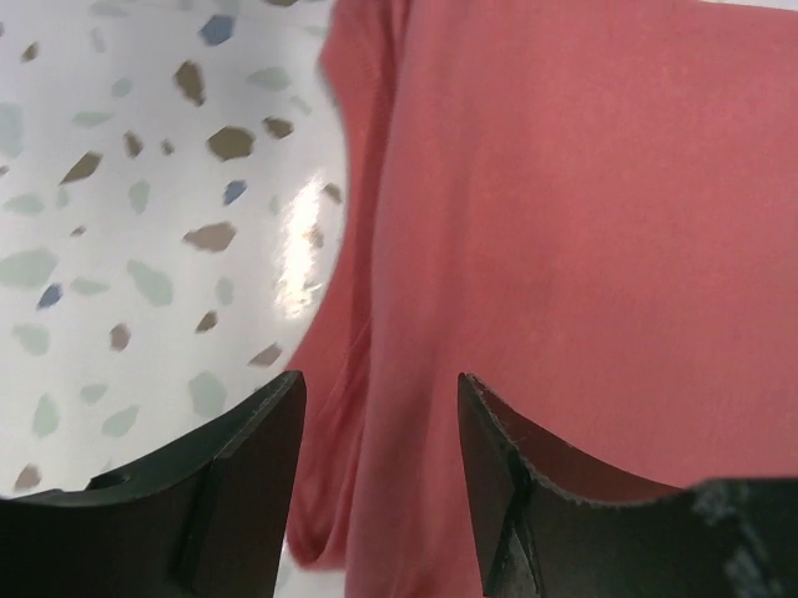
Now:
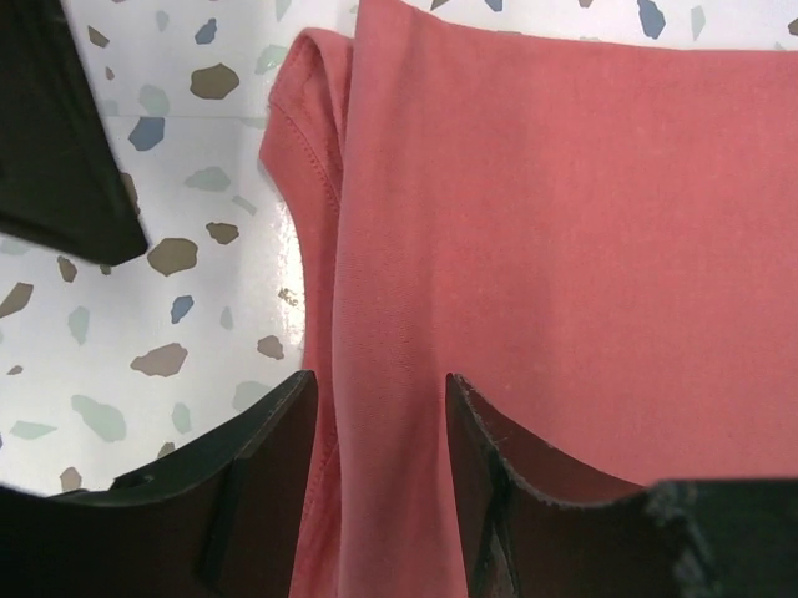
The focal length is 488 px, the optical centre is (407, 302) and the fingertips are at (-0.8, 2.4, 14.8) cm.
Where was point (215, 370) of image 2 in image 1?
[259, 251]
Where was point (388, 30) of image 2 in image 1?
out of view
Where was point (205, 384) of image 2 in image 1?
[249, 263]
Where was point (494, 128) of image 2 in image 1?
[537, 56]
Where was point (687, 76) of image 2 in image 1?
[711, 26]
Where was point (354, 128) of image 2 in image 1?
[411, 50]
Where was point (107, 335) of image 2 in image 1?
[164, 208]
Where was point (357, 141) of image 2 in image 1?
[412, 62]
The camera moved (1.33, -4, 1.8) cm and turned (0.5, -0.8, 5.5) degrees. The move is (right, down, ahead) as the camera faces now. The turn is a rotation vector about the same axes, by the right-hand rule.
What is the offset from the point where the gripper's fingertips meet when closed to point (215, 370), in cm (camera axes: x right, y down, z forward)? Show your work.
Same point in image 1: (259, 251)
Lens distortion: small
Without the rotation = (259, 251) rotated by (-0.5, 0.8, -5.5) degrees = (263, 270)
Parallax in y = 270 - 370 = -100 px
Pixels from centre = 270 - 302 = -32 px
Depth = (focal length * move down - pixels from centre * move ahead) / parallax = (488 * (-4) - (-32) * 1.8) / (-100) = (-1952 - (-57.6)) / (-100) = -1894.4 / (-100) = 18.9 cm
Right of the camera = (x - centre x) * depth / focal length = (215 - 407) * 18.9 / 488 = -7.4 cm
Down from the camera = (y - centre y) * depth / focal length = (370 - 302) * 18.9 / 488 = 2.6 cm
Offset = (right, down, depth) - fingertips = (-7.4, 2.6, 18.9) - (-0.8, 2.4, 14.8) = (-6.6, 0.2, 4.1) cm
Between the fingers? no
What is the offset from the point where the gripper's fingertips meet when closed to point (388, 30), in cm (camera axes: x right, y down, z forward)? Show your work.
Same point in image 1: out of view, so can't triangulate
Depth ~ 16.8 cm
Right of the camera = (x - centre x) * depth / focal length = (388 - 407) * 16.8 / 488 = -0.7 cm
Down from the camera = (y - centre y) * depth / focal length = (30 - 302) * 16.8 / 488 = -9.4 cm
Offset = (right, down, depth) - fingertips = (-0.7, -9.4, 16.8) - (-0.8, 2.4, 14.8) = (0.1, -11.8, 2.0) cm
Between the fingers? no
